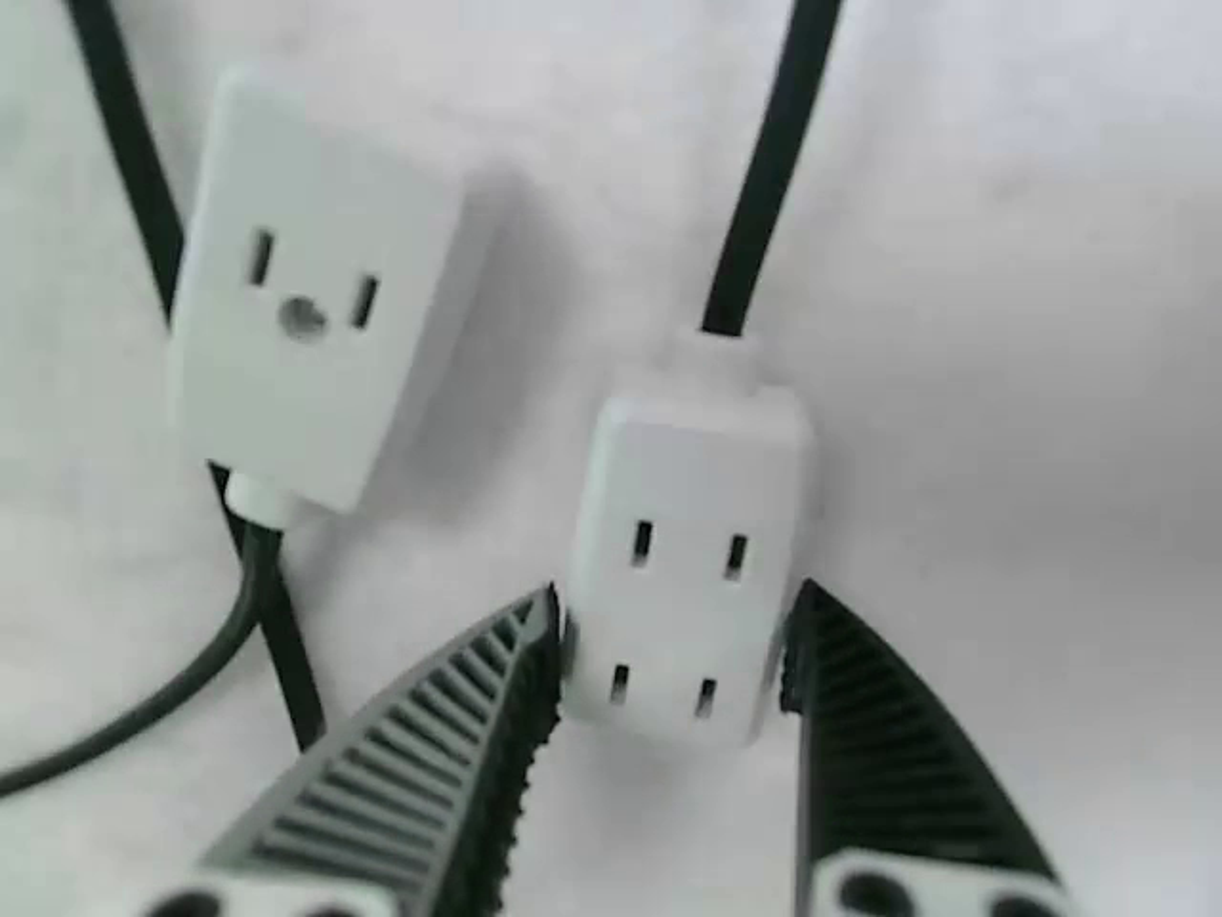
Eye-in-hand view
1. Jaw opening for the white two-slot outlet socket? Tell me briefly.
In reality, the white two-slot outlet socket is 2.9 cm wide.
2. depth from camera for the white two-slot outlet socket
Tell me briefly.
Measured from the camera, the white two-slot outlet socket is 11.0 cm away.
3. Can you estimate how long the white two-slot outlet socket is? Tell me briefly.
Lengthwise, the white two-slot outlet socket comes in at around 5.6 cm.
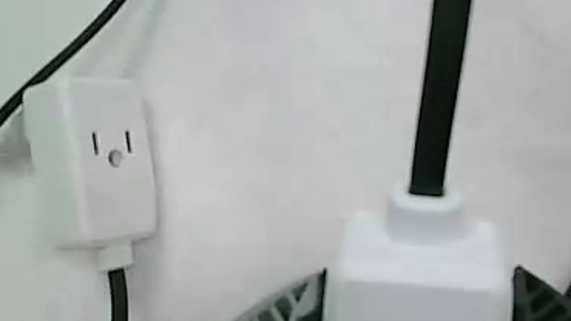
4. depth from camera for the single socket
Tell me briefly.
Measured from the camera, the single socket is 18.5 cm away.
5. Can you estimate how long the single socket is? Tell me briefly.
Lengthwise, the single socket comes in at around 4.5 cm.
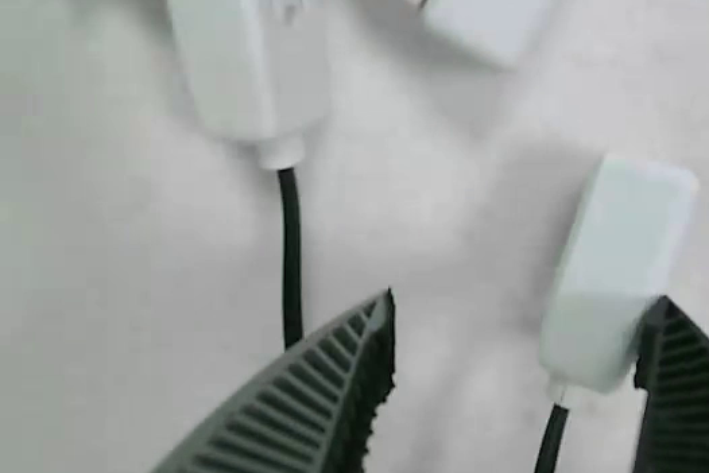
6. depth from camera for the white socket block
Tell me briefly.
Measured from the camera, the white socket block is 12.6 cm away.
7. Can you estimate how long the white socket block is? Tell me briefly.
Lengthwise, the white socket block comes in at around 5.7 cm.
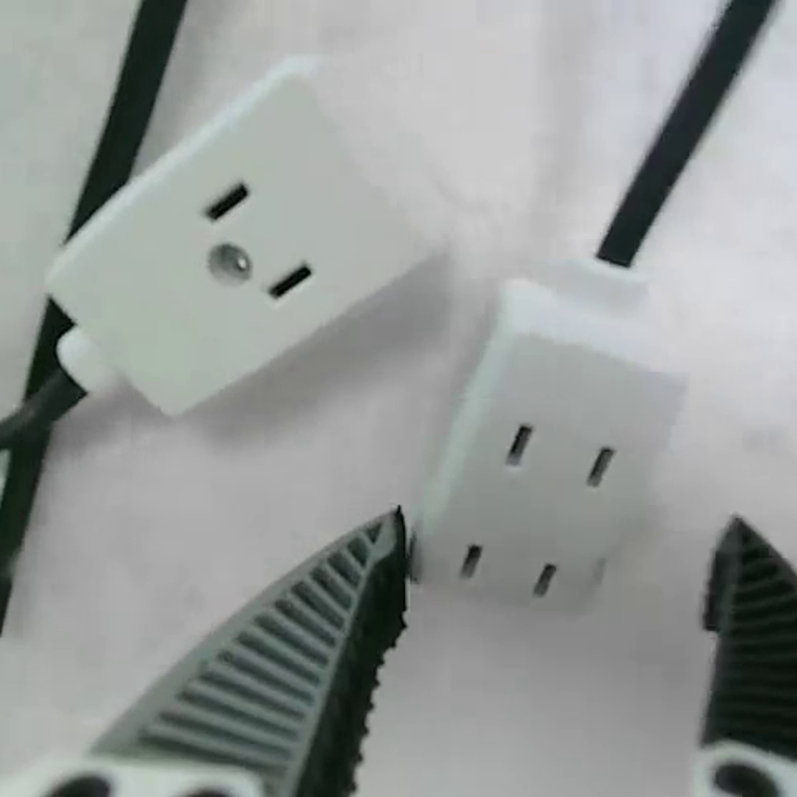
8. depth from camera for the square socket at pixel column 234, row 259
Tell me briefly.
Measured from the camera, the square socket at pixel column 234, row 259 is 9.6 cm away.
